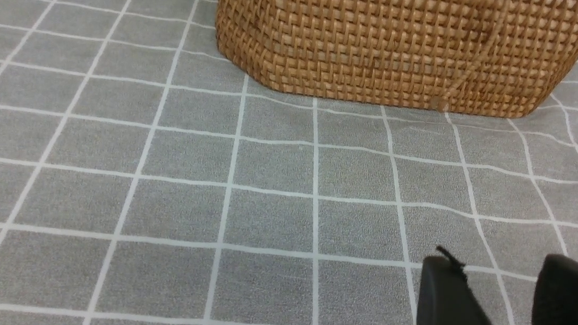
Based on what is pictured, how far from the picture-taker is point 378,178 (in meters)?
0.286

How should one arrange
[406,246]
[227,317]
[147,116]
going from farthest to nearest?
[147,116]
[406,246]
[227,317]

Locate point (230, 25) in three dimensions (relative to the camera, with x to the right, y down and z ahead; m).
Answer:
(-0.039, -0.092, 0.326)

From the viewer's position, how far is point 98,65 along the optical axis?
1.031ft

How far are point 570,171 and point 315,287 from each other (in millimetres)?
208

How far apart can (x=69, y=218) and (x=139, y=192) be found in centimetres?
3.4

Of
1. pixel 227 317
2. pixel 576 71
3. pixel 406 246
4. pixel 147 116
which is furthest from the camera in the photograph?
pixel 576 71

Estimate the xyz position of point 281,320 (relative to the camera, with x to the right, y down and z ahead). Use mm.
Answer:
(-3, 71, 214)

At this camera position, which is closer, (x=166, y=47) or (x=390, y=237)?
(x=390, y=237)

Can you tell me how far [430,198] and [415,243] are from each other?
0.122ft

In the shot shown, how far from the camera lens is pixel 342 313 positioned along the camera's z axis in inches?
8.69

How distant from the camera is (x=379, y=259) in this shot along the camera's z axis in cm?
24.5

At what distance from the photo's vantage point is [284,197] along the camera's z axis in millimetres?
263

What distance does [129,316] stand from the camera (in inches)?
8.05

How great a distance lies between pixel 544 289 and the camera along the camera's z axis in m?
0.110

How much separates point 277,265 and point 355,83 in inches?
5.72

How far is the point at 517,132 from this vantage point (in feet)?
1.118

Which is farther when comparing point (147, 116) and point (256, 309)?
point (147, 116)

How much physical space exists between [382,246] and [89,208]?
148mm

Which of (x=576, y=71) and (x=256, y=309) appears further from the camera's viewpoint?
(x=576, y=71)

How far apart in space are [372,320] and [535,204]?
0.143 m

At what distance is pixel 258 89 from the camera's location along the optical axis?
32.5cm

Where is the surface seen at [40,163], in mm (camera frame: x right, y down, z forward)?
(-127, 0, 253)
